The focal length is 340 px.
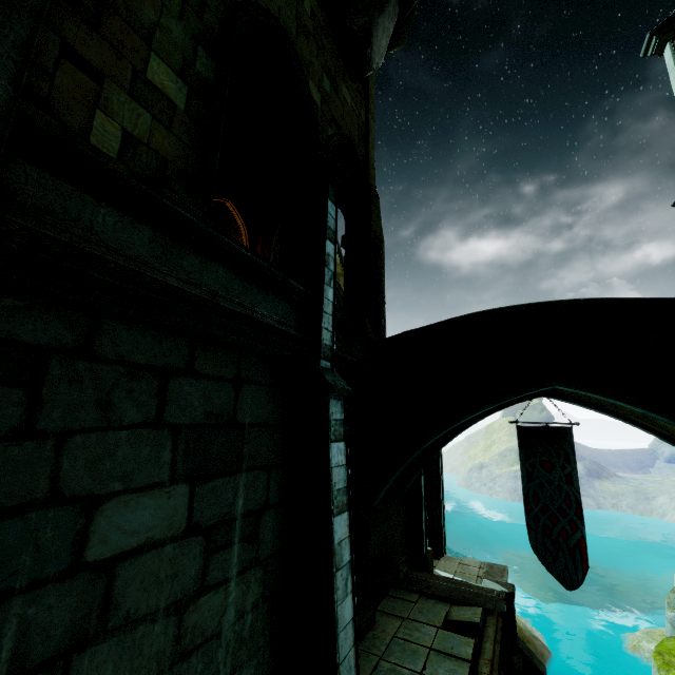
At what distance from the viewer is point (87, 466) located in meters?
3.02

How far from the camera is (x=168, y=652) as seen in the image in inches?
139

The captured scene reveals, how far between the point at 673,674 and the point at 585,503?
4279 centimetres

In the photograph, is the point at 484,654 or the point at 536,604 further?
the point at 536,604

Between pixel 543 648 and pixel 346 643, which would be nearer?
pixel 346 643

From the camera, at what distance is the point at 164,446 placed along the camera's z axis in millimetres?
3688

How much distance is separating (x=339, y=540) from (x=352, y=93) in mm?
11363

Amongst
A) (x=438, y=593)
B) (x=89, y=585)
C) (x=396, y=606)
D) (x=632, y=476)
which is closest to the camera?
(x=89, y=585)

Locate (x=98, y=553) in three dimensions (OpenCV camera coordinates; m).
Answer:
(-2.16, 1.95, 3.04)

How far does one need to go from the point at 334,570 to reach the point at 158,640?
8.08 feet

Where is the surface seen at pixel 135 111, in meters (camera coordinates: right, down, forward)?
(-2.27, -2.54, 3.79)

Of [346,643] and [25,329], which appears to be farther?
[346,643]

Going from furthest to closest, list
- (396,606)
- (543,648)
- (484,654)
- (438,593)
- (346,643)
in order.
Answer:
(543,648) > (438,593) > (396,606) > (484,654) > (346,643)

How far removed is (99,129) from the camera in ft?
11.2

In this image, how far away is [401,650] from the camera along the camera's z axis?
276 inches

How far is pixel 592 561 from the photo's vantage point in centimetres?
3744

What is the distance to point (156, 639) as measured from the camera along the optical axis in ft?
11.3

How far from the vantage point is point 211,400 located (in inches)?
170

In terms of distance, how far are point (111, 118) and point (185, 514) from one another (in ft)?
14.3

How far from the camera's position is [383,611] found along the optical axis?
8.38 m

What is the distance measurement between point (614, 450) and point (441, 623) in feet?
280

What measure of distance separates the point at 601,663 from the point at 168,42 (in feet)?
91.1

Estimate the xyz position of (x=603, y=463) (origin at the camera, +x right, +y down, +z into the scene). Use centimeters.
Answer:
(5277, 2497, 6688)
